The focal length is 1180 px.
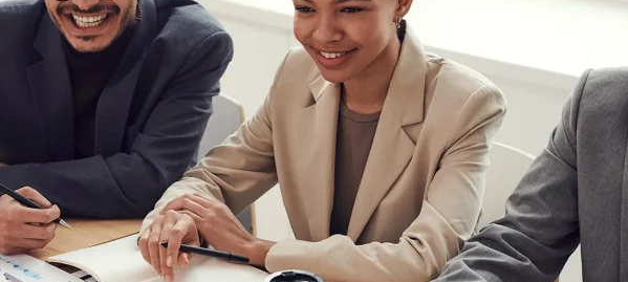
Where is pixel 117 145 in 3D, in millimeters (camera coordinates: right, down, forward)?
(-377, 8, 2261)

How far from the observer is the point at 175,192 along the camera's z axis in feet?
6.67

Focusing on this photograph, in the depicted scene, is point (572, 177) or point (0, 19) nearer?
point (572, 177)

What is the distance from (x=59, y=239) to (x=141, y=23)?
0.52 meters

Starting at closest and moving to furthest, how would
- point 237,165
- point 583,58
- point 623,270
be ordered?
1. point 623,270
2. point 237,165
3. point 583,58

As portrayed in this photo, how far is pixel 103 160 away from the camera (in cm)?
214

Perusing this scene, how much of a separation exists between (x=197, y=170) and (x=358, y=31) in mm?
415

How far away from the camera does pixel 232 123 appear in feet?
8.16

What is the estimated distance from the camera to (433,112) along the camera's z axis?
1.94 meters

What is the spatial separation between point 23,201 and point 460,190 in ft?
2.38

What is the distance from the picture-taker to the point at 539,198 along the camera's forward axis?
183cm

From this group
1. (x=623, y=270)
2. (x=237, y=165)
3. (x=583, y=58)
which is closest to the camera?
(x=623, y=270)

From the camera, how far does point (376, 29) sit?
1936 mm

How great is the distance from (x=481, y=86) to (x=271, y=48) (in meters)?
1.29

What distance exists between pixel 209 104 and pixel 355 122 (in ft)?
1.30

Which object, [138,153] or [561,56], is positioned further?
[561,56]

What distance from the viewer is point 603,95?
1802mm

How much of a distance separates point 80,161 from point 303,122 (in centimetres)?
42

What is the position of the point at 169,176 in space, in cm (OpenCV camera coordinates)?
(-27, 7, 220)

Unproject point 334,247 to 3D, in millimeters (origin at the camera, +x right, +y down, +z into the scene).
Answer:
(32, 161, 1782)

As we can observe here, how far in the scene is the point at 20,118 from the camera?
91.3 inches

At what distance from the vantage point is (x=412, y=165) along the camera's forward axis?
76.9 inches

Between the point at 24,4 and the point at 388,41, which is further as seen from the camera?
the point at 24,4
